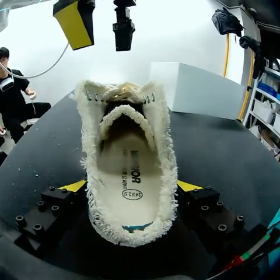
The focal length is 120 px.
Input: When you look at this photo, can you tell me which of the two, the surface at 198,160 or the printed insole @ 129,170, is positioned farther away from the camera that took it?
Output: the surface at 198,160
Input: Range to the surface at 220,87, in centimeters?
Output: around 29.7 centimeters
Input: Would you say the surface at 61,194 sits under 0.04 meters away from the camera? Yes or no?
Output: no
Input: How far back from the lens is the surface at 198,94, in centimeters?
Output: around 31.0 centimeters
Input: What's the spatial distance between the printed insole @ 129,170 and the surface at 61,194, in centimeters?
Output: around 6.8 centimeters
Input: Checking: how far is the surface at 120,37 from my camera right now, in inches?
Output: around 4.8 inches
